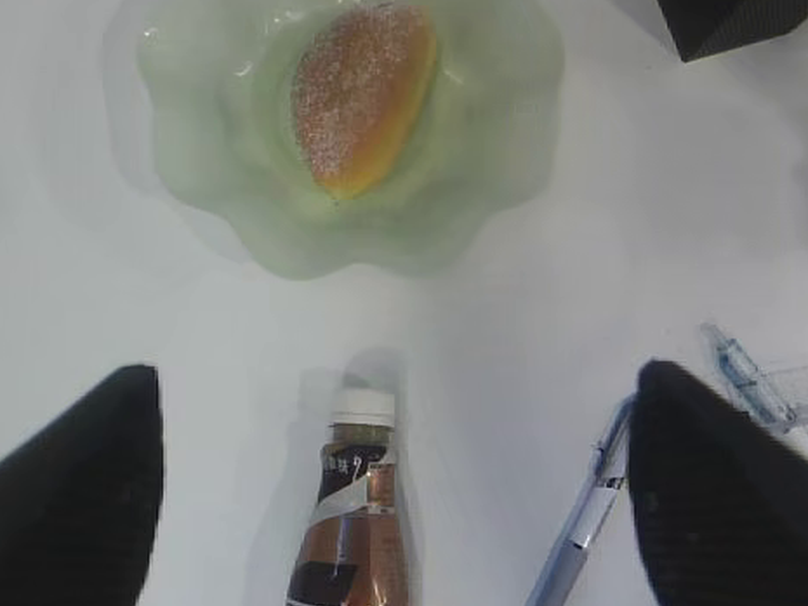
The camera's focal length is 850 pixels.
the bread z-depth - 42.4 cm
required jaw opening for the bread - 6.7 cm
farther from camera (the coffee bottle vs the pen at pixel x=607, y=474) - the pen
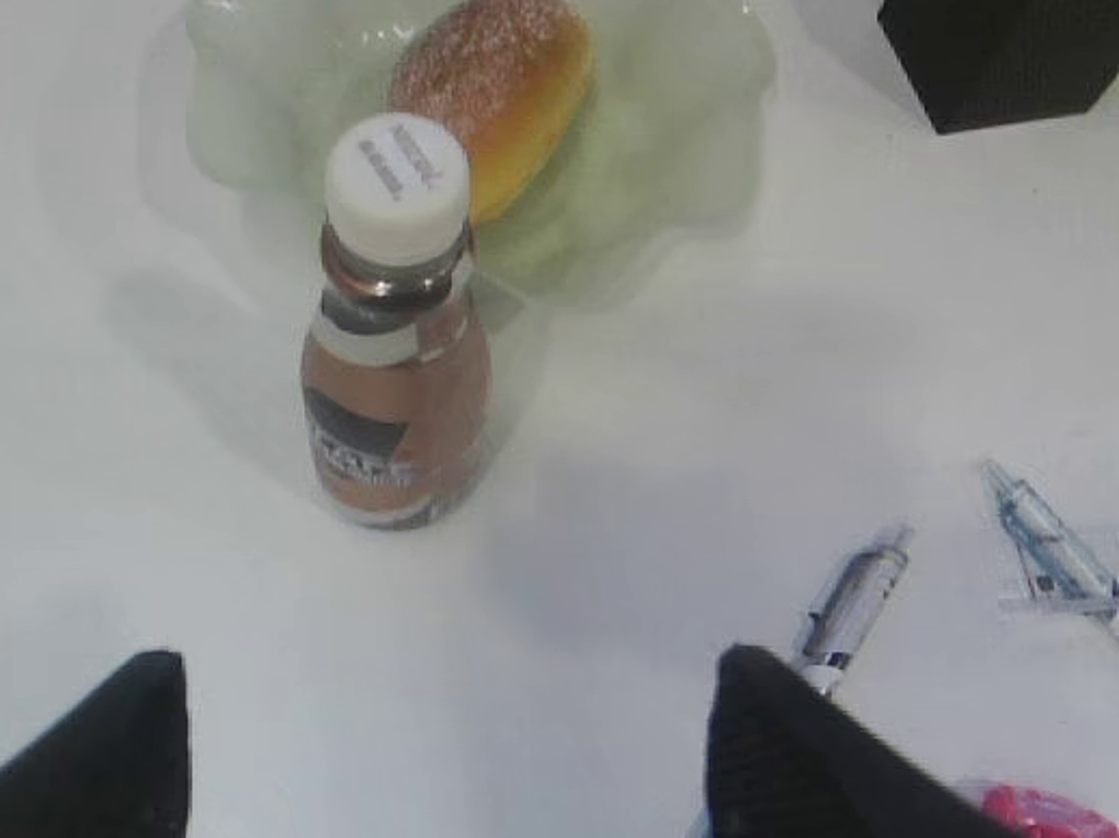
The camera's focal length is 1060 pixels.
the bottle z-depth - 27.4 cm
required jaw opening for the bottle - 4.4 cm
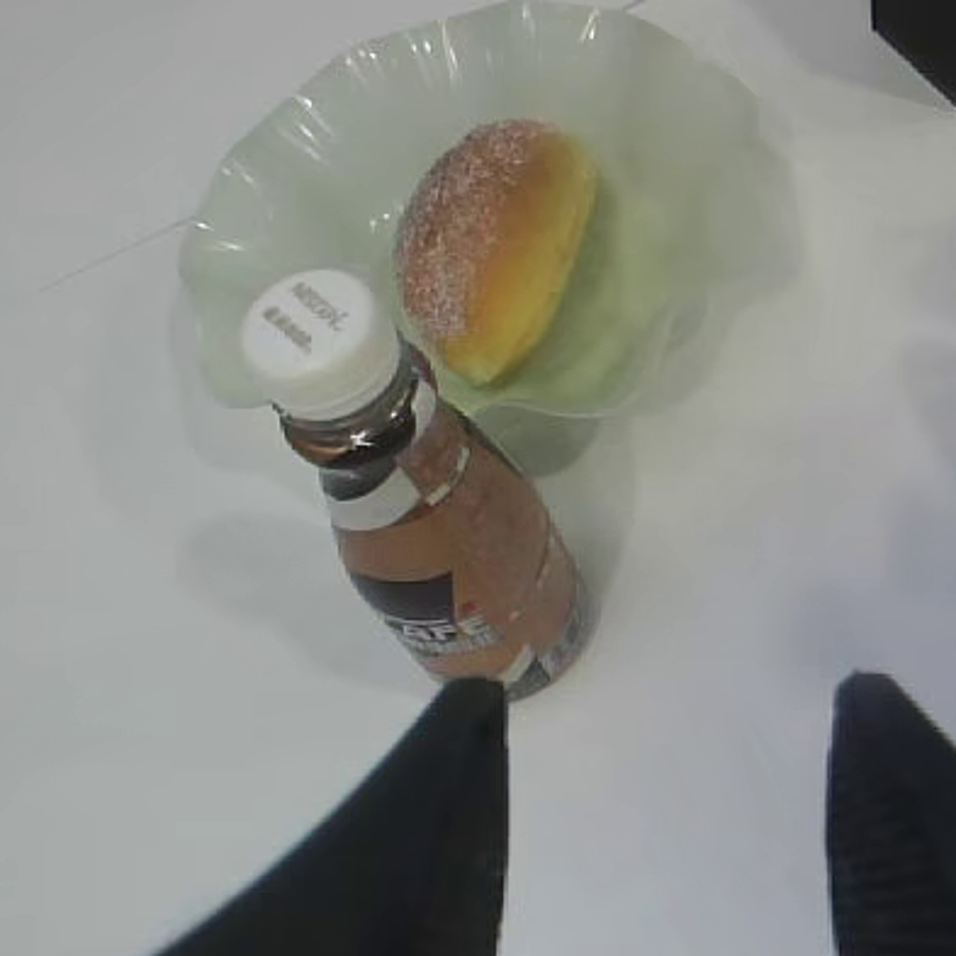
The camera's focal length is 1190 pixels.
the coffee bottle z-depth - 31.2 cm
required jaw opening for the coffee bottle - 4.6 cm
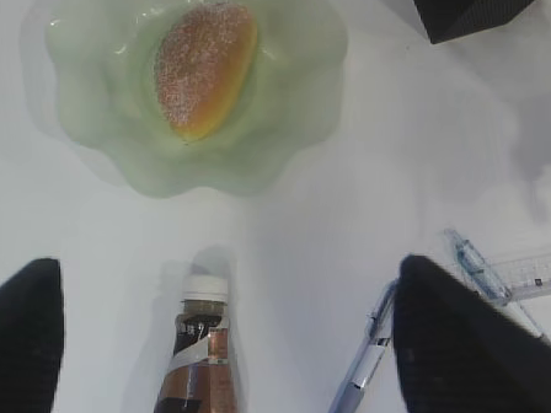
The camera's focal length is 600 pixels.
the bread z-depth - 42.3 cm
